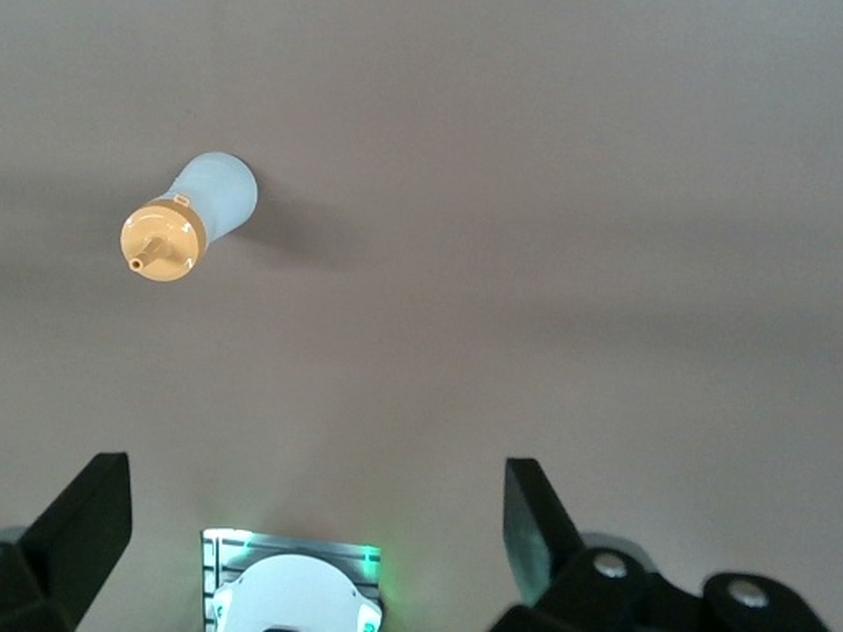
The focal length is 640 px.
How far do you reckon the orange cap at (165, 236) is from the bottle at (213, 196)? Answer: Around 0.071 m.
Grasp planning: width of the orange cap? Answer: I'd put it at 0.056 m.
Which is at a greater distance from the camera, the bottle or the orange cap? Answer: The farther one is the bottle.
